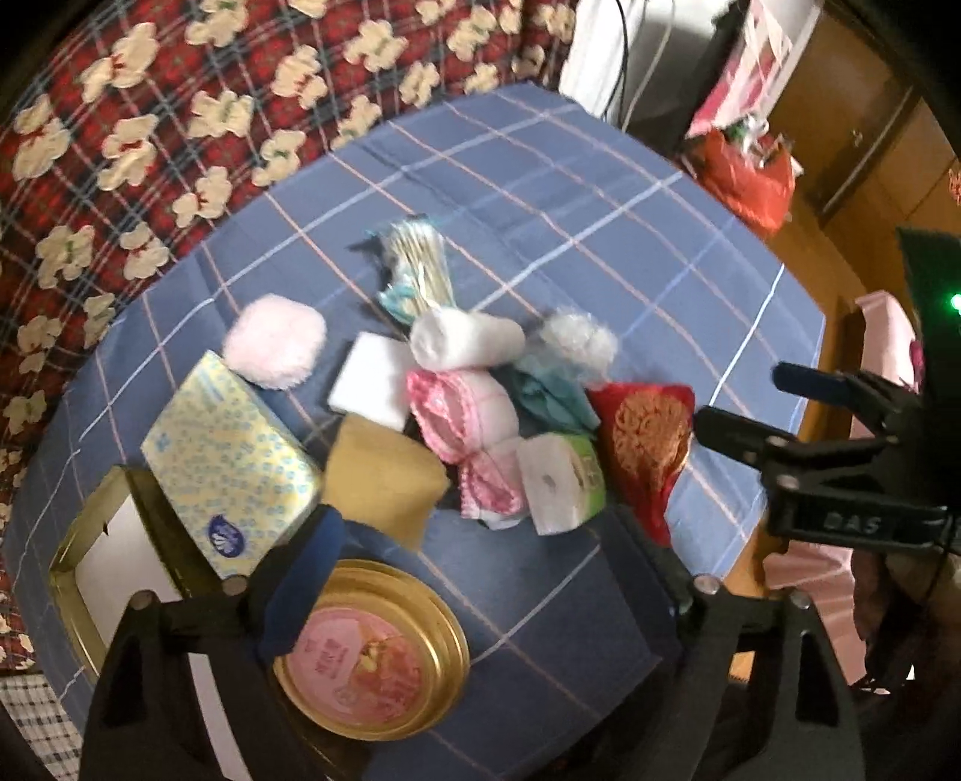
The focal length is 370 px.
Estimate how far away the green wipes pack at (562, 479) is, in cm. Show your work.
True span ≈ 5.0 cm
Edges: (551, 432), (575, 529)
Span in pixels = √((575 - 551)² + (529 - 432)²) = 100 px
Depth = focal length · true span / span in pixels = 370 · 5.0 / 100 = 18.5 cm
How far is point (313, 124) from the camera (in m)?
0.296
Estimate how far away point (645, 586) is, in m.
0.078
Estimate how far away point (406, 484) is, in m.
0.167
